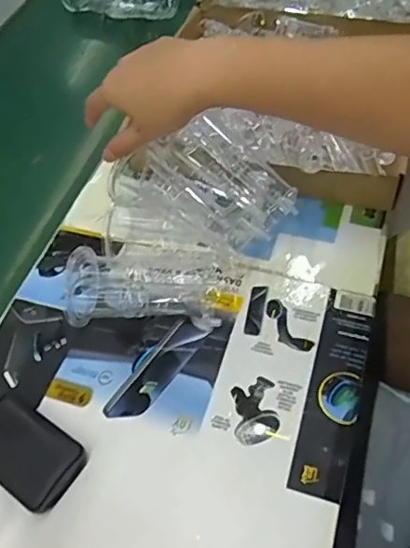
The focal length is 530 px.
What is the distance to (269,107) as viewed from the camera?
1.220ft

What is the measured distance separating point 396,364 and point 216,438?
0.970ft

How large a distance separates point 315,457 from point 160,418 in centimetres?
12.8

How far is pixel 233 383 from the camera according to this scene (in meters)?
0.464

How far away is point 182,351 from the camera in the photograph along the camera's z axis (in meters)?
0.487

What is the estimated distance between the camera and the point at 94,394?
472mm

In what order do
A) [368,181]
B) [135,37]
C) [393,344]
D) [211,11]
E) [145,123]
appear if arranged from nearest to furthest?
1. [145,123]
2. [368,181]
3. [393,344]
4. [211,11]
5. [135,37]

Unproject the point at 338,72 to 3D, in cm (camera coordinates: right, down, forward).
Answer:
(9.0, -13.5, 34.3)

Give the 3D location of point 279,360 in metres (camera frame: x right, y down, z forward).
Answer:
(0.066, 0.075, 0.469)

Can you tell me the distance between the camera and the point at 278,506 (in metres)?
0.409

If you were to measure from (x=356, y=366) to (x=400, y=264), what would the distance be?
0.258 metres

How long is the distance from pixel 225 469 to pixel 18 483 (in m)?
0.158

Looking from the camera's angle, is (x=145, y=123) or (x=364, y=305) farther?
(x=364, y=305)

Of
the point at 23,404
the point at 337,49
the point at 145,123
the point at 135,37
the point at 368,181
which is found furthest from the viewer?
the point at 135,37

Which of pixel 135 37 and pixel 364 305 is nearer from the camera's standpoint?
pixel 364 305

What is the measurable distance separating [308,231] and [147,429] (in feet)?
0.811

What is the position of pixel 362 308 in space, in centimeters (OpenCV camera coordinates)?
(14.6, 3.1, 48.9)

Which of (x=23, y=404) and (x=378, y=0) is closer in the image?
(x=23, y=404)

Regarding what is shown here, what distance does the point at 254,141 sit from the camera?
573 millimetres

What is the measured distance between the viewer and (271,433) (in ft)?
1.432

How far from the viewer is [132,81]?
1.262 ft

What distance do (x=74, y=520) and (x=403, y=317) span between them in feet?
1.321

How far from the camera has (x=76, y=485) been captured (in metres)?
0.434
